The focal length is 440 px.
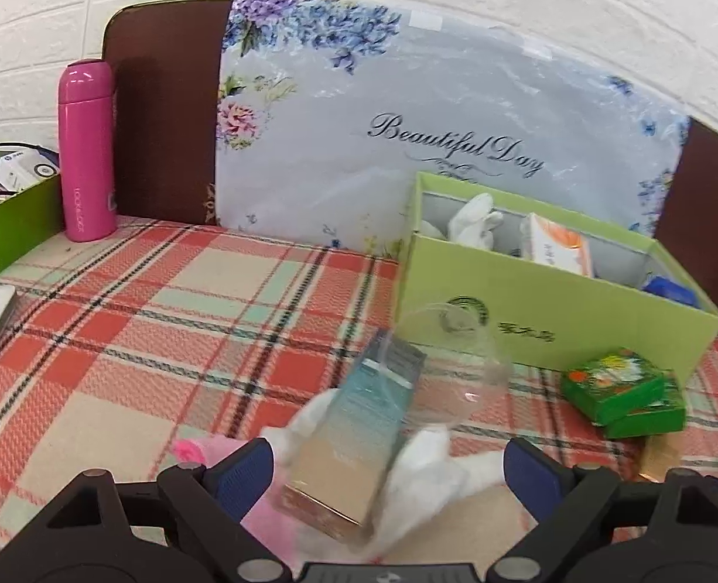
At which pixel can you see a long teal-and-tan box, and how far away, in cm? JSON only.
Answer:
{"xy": [353, 438], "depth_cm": 20.1}

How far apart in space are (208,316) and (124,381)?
0.088 m

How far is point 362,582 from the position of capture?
53 millimetres

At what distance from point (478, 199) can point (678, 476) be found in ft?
1.181

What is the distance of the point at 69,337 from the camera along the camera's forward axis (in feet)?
0.895

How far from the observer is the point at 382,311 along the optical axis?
357mm

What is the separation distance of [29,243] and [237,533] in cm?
46.4

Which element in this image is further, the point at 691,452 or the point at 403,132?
the point at 403,132

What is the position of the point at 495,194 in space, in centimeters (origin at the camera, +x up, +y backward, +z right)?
(9.9, -41.2, 13.4)

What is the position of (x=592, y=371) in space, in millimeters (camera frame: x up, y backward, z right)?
(-56, -284, 172)

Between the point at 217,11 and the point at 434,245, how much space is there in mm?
333

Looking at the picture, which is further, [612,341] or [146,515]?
[612,341]

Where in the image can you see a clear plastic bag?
(463, 345)

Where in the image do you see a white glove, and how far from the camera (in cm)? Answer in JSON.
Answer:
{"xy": [428, 491], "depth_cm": 18.6}

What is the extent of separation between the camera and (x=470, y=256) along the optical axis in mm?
283

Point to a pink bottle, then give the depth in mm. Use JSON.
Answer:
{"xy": [85, 146], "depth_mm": 372}

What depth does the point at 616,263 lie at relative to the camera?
423 millimetres

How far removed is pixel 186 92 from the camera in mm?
403

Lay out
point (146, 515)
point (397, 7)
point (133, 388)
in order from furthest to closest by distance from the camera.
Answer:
1. point (397, 7)
2. point (133, 388)
3. point (146, 515)

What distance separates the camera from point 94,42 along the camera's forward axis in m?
0.391

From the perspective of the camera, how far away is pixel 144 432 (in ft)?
0.724
